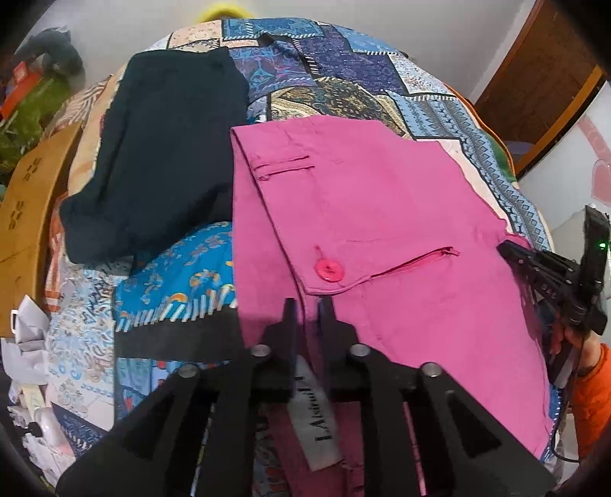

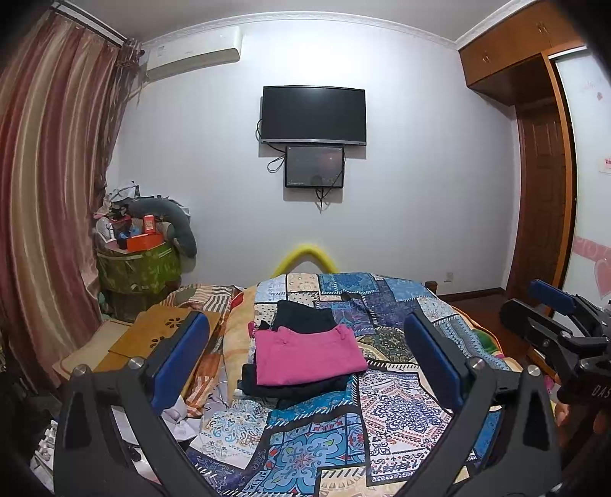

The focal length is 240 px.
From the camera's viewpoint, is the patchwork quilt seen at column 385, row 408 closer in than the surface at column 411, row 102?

yes

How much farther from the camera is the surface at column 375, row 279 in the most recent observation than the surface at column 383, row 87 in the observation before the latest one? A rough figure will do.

0.63m

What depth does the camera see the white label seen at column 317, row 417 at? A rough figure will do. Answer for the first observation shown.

0.08m

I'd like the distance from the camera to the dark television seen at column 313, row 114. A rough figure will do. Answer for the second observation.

1.44m

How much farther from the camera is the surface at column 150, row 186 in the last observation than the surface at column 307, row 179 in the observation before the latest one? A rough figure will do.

1.40m

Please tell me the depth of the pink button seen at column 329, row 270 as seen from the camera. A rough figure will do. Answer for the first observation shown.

0.13m

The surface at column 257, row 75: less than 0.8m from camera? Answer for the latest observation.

no

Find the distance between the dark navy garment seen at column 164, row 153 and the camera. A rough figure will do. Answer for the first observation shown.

0.20m

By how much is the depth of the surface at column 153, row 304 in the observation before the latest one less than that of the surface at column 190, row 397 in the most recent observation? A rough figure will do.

0.33m

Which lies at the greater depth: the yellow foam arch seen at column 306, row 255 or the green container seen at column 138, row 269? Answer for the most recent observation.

the yellow foam arch

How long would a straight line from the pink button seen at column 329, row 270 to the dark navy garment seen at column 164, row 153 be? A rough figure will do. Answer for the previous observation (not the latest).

0.21m

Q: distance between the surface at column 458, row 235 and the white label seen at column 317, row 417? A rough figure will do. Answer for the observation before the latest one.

0.19m

